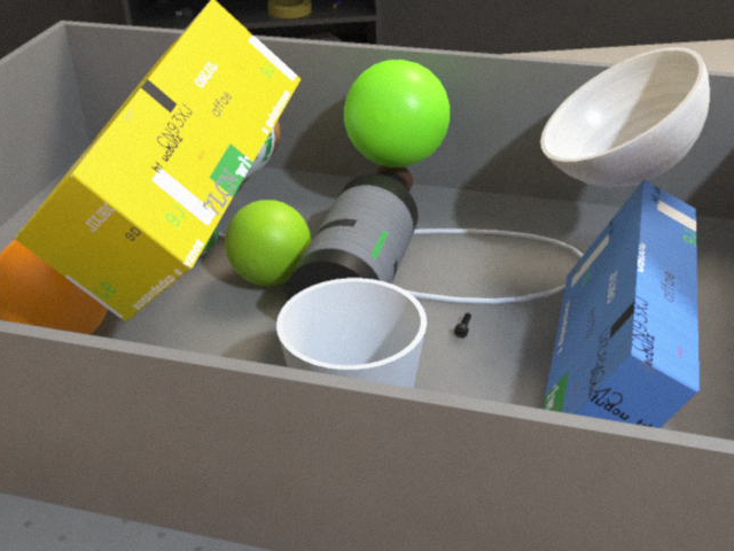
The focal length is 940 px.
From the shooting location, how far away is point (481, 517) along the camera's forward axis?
43.2 cm

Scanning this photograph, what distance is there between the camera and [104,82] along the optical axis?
82.7 cm

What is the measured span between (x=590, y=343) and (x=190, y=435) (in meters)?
0.224

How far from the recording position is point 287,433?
43.5cm

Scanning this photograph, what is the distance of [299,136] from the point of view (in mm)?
804

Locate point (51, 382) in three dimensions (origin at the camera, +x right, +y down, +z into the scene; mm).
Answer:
(-155, 53, 461)

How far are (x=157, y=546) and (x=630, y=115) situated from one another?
16.69 inches

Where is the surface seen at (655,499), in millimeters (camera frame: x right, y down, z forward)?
(122, 95, 397)

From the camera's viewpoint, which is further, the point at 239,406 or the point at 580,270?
the point at 580,270

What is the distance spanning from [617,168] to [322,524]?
0.932 ft

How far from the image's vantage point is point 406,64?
0.689 m

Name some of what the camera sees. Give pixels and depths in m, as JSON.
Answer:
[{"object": "bowl", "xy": [629, 115], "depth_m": 0.661}, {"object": "box", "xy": [631, 317], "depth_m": 0.483}, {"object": "bottle", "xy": [361, 232], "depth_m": 0.622}]

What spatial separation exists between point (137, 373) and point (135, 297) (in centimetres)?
7.9

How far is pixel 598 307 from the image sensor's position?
546 millimetres

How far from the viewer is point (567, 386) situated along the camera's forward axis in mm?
522

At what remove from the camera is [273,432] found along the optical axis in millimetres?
437
